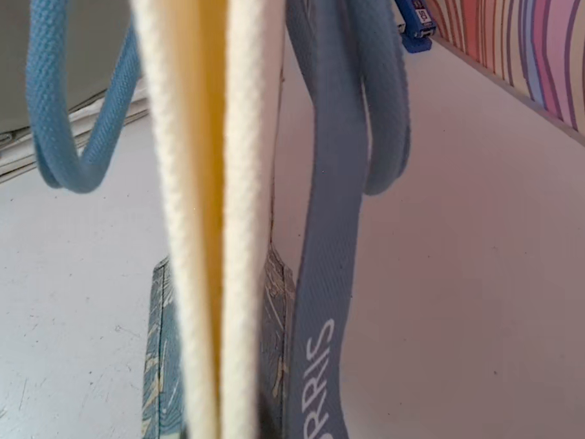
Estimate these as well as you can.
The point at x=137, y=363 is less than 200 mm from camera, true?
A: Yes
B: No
B: No

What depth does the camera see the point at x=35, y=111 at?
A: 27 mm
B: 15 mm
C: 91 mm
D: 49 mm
C: 91 mm

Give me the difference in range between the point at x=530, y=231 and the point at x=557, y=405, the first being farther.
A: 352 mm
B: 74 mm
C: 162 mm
B: 74 mm

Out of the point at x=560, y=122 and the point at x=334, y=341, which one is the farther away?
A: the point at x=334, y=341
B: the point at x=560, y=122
B: the point at x=560, y=122

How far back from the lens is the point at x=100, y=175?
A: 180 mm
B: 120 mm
B: 120 mm

